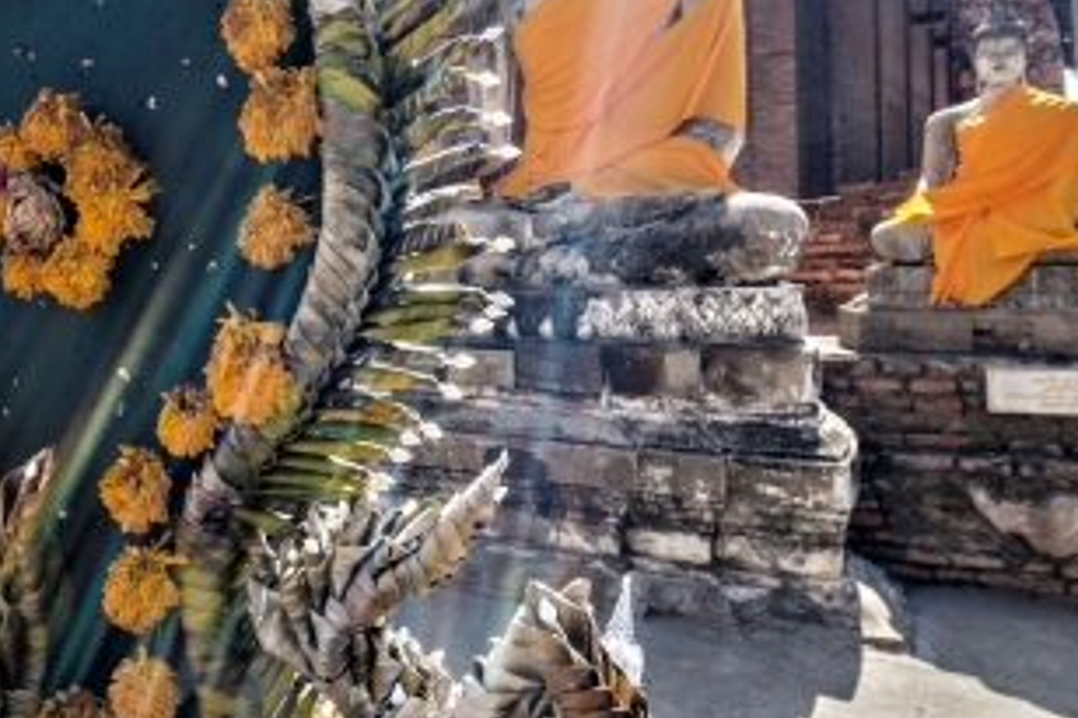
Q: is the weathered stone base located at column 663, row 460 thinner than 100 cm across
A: no
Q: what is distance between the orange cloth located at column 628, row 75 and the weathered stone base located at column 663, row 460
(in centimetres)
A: Roughly 138 cm.
